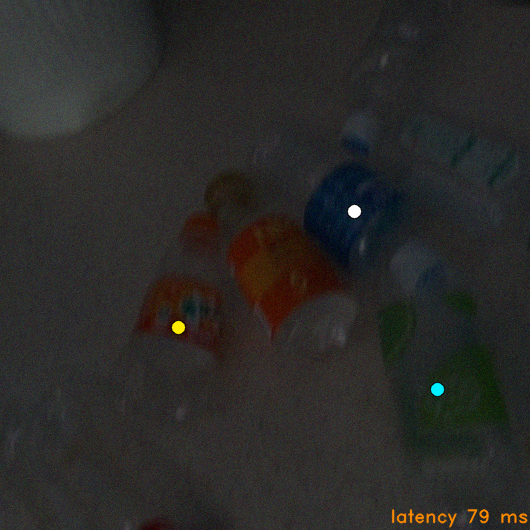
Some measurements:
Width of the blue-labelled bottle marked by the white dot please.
I'd put it at 59 mm.
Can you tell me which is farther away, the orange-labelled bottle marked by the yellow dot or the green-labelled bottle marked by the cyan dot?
The orange-labelled bottle.
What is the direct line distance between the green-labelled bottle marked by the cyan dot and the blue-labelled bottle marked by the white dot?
About 119 mm.
